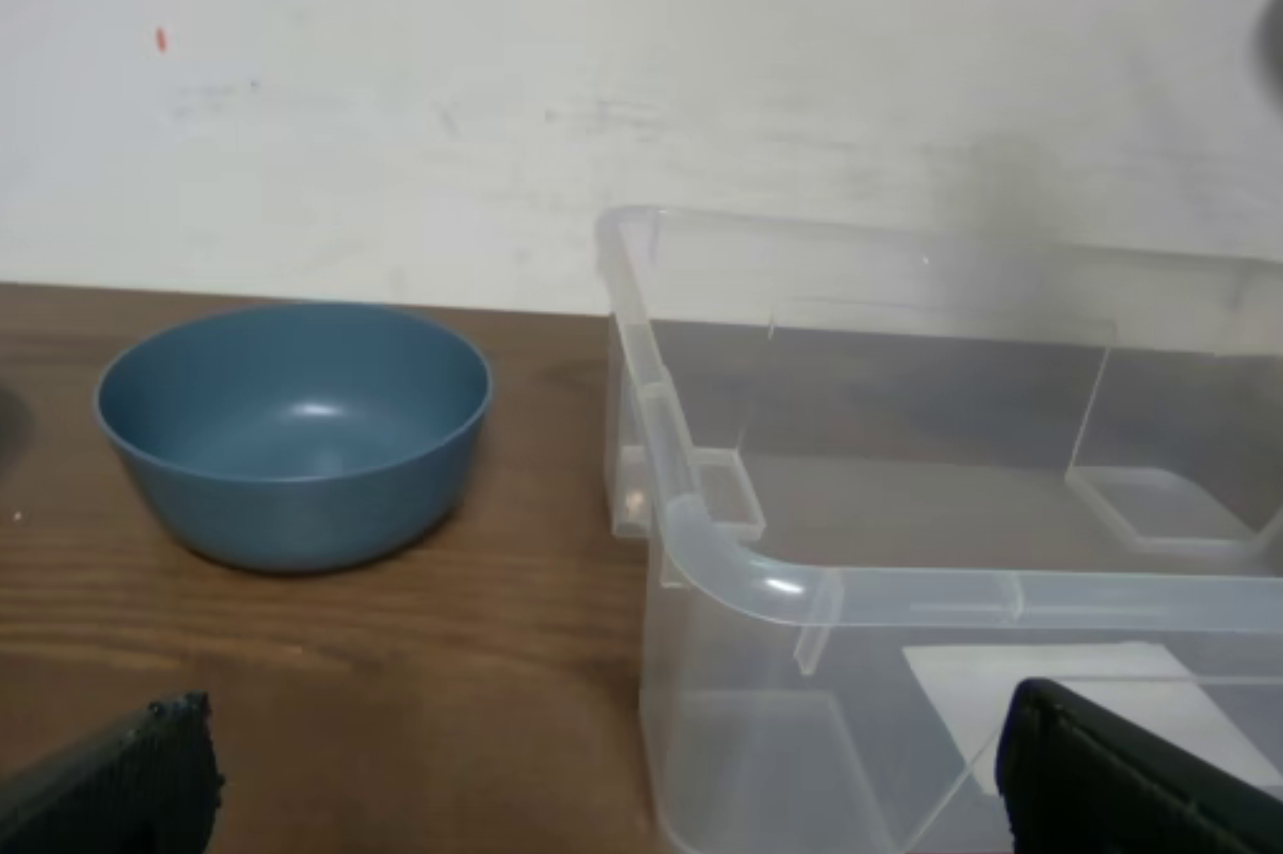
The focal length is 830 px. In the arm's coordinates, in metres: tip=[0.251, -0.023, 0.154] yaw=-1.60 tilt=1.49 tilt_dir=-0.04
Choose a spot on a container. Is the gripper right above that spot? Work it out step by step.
Container: at (992, 611)
Going straight down, the gripper lands: below the picture
Gap right in the picture ~ 0.092 m
Gap up in the picture ~ 0.067 m
Picture right, in the arm's axes = (cos(yaw), sin(yaw)) = (cos(-1.60), sin(-1.60)) = (-0.029, -1.000)
Picture up, in the arm's axes = (-sin(yaw), cos(yaw)) = (1.000, -0.029)
Move = gap right * picture right + gap up * picture up = 0.092 * (-0.029, -1.000) + 0.067 * (1.000, -0.029) = (0.064, -0.094) m
Goal = tip + move = (0.251, -0.023) + (0.064, -0.094) = (0.315, -0.117) m
Length of the move = sqrt(0.064**2 + (-0.094)**2) = 0.114 m
Lined up (within 0.02 m)? 0.114 >= 0.02, so no
